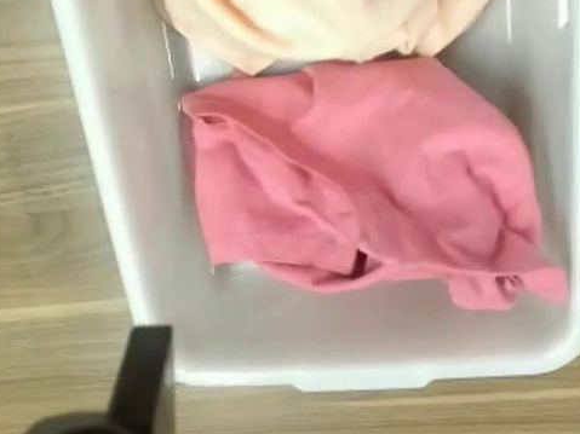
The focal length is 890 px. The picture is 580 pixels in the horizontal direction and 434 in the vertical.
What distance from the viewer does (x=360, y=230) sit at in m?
0.51

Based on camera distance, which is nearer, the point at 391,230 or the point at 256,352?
the point at 391,230

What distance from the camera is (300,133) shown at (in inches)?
21.00

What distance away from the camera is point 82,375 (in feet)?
2.28

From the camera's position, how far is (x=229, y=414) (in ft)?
2.29

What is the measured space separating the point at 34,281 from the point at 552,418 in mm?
397

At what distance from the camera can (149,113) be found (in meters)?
0.53

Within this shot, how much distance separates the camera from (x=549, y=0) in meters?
0.47

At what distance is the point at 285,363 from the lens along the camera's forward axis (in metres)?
0.55

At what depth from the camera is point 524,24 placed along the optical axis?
517 millimetres

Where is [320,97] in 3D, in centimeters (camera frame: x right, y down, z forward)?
(1.7, -7.0, 52.6)

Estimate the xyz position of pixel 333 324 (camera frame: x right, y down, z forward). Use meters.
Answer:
(0.028, 0.069, 0.571)

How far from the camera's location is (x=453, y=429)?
0.68m

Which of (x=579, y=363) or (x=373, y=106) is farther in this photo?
(x=579, y=363)

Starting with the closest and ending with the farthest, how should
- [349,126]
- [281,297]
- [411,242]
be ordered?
[411,242] → [349,126] → [281,297]

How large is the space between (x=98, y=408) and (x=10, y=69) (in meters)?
0.28

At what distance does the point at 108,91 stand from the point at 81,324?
248 millimetres

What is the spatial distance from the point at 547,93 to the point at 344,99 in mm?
112

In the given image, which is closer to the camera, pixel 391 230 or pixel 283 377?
pixel 391 230

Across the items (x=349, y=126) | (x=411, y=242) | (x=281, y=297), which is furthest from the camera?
(x=281, y=297)

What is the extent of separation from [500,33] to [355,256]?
15.6 cm

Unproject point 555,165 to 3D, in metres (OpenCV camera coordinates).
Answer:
(0.146, -0.029, 0.501)

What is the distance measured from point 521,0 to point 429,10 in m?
0.06
